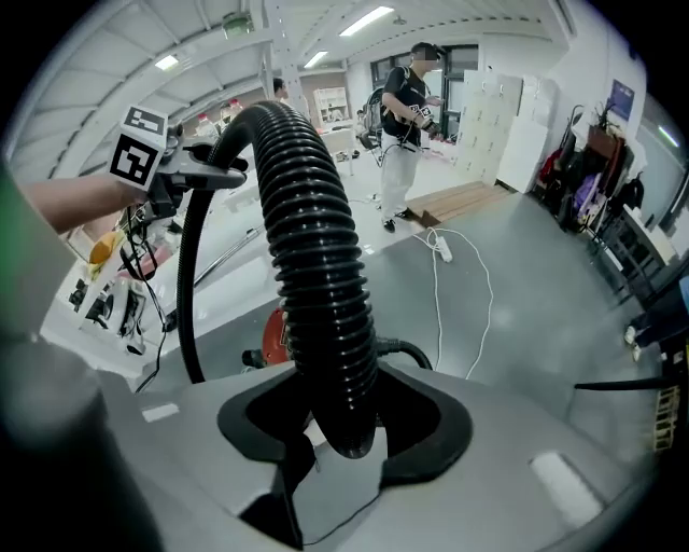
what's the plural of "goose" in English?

The plural of "goose" is "geese".

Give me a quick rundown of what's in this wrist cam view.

A thick ribbed tube runs between the gripper jaws in the foreground, with a hand-held device carrying a black-and-white marker cube at upper left. Behind it is a bright indoor workspace with a grey floor, a standing person in a cap, white lockers and a rack of clothes and bags on the right. A white cable lies on the floor and something round and red is partly hidden behind the tube.

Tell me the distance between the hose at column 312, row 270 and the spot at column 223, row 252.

about 0.95 m

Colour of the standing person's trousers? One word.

White

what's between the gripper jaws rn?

a black corrugated hose

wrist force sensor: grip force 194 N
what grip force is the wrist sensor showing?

The grip force reading is 194 N.

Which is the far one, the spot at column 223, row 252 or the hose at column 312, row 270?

the spot at column 223, row 252

